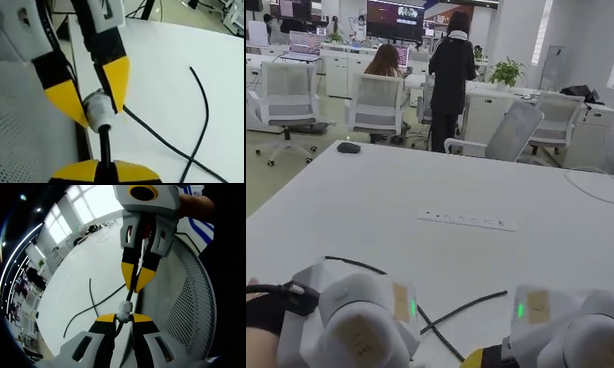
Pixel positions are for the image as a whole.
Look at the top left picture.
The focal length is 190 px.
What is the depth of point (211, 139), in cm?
37.7
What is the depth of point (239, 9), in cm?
224.1
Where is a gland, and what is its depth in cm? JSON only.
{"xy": [96, 105], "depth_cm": 14.1}
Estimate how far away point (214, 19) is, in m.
3.43
